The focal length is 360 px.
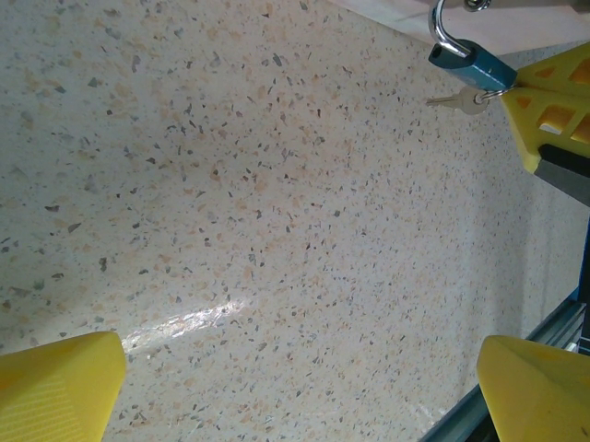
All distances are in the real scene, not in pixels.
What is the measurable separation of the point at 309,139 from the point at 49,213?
3.94 inches

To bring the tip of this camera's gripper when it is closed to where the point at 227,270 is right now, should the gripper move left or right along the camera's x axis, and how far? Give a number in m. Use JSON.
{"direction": "left", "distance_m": 0.028}

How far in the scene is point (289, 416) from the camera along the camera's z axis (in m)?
0.175

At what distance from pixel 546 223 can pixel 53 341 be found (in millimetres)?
458

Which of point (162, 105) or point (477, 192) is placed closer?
point (162, 105)

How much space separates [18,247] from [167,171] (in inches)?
1.82

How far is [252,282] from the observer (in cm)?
14.9

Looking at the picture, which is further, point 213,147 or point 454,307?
point 454,307

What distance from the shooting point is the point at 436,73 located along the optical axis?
0.212m

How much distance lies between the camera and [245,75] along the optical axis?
13.2cm

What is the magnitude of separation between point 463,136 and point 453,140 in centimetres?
1.4

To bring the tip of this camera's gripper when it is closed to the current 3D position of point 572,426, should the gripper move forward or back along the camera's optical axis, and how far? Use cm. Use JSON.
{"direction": "back", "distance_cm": 3.0}

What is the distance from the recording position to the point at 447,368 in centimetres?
28.6

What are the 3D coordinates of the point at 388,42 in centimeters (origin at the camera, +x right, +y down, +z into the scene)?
(4.7, -9.0, 18.1)

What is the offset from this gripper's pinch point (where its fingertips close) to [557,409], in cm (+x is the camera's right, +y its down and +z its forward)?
(4.8, 0.1, -2.7)

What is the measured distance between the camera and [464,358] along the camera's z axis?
0.305 meters

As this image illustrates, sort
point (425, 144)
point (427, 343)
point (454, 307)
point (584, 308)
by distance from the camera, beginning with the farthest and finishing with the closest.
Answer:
point (584, 308), point (454, 307), point (427, 343), point (425, 144)

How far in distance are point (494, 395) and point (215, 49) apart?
132mm

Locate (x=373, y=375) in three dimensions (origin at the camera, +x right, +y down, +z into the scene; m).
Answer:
(0.048, 0.095, 0.218)

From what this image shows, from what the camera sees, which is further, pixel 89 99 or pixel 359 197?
pixel 359 197

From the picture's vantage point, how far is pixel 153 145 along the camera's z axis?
0.377 ft

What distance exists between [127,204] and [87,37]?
0.049 metres

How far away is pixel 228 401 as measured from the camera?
15.0cm

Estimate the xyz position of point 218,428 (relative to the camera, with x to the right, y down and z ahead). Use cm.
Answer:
(-3.2, 8.7, 14.9)

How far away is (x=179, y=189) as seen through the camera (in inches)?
4.84

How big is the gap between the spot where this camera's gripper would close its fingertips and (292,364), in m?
0.085

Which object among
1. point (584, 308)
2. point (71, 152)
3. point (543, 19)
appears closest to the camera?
point (71, 152)
